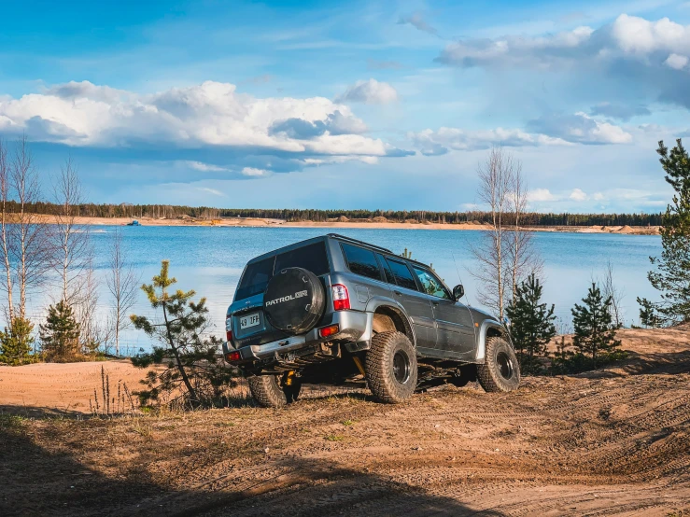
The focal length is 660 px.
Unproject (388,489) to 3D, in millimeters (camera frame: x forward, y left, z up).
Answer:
(5305, -355, -1868)

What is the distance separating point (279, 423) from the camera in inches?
299

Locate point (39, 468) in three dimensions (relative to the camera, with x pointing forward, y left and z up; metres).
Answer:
(5.71, 2.66, -1.83)

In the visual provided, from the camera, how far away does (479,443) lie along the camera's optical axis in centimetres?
720

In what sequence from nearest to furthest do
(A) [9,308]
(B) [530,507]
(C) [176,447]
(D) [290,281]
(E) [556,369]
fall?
(B) [530,507]
(C) [176,447]
(D) [290,281]
(E) [556,369]
(A) [9,308]

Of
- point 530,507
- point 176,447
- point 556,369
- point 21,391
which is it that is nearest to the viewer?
point 530,507

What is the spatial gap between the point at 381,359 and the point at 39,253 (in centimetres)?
2365

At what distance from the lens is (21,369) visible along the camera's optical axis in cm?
1856

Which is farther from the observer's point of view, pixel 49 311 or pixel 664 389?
pixel 49 311

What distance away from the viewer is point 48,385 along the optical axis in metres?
17.4

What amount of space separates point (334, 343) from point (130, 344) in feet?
74.8

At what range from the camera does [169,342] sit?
14.2m

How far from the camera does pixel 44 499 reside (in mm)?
4969

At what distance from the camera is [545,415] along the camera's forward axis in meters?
8.69

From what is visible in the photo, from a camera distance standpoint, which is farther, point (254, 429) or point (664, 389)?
point (664, 389)

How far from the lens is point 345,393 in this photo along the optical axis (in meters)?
11.3

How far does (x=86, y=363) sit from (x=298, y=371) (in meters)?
13.4

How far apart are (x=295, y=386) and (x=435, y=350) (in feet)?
7.23

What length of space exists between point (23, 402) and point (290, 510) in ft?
42.0

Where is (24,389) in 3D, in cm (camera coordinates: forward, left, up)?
(1689, 824, -338)

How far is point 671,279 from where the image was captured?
19.9 meters

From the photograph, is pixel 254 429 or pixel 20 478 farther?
pixel 254 429

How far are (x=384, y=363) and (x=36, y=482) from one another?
4.18 meters
